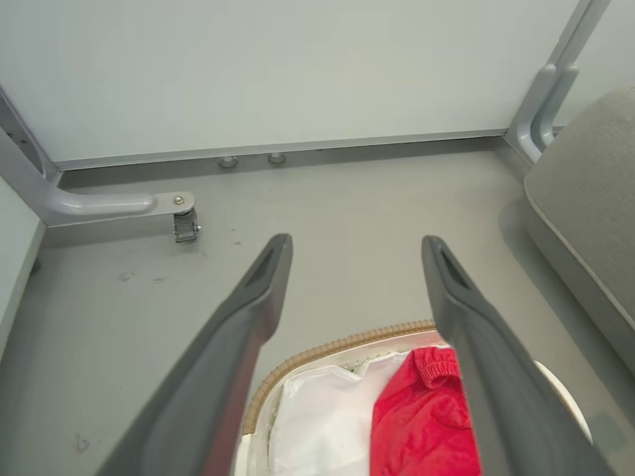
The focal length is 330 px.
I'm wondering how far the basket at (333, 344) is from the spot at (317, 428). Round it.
11 centimeters
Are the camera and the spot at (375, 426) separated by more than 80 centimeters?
nope
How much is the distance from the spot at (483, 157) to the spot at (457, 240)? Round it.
31 centimeters
